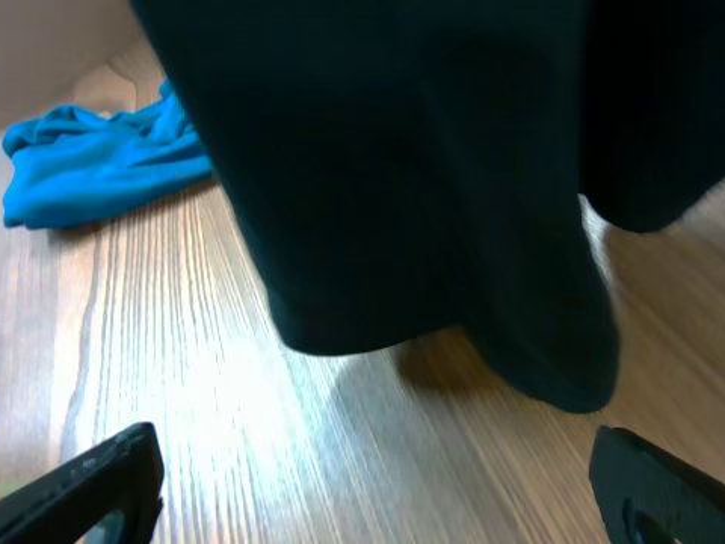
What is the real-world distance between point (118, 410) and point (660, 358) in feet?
1.09

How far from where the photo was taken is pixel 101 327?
39.5 centimetres

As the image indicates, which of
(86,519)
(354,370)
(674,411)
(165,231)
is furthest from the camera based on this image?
(165,231)

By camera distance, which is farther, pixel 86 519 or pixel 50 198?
pixel 50 198

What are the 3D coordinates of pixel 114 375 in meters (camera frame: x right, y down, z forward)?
(-0.178, 0.074, 0.361)

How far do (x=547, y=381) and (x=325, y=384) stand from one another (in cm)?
12.9

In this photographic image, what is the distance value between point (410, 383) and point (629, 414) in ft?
0.35

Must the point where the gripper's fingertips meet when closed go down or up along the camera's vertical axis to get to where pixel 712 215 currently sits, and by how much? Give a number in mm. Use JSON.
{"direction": "up", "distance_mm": 64}

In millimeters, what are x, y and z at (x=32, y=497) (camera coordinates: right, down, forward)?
(-43, 30, 66)

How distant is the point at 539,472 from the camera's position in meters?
0.22

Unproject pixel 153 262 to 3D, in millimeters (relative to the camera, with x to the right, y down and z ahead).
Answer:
(-171, -8, 411)

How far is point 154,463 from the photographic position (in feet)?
0.31

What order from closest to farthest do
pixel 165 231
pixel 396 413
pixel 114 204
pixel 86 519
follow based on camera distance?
pixel 86 519
pixel 396 413
pixel 165 231
pixel 114 204

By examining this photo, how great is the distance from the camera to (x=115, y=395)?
350mm

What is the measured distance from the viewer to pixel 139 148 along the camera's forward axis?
0.48m

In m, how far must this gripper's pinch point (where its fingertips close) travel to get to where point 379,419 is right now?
0.17

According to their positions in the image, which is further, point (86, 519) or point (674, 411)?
point (674, 411)

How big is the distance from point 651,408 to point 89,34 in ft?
2.64

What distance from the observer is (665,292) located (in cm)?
23.4

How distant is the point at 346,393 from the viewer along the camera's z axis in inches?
10.90

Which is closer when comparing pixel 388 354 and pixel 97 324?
pixel 388 354

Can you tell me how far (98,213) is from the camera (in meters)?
0.47

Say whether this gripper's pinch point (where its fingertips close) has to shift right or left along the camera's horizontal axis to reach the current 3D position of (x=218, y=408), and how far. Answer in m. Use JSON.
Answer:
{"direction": "left", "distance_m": 0.094}

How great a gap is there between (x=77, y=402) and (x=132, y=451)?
328 millimetres

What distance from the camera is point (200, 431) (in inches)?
11.99

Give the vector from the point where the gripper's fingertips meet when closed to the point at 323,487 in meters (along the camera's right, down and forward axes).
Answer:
(-0.024, 0.077, 0.160)

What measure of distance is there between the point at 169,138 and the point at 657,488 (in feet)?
1.60
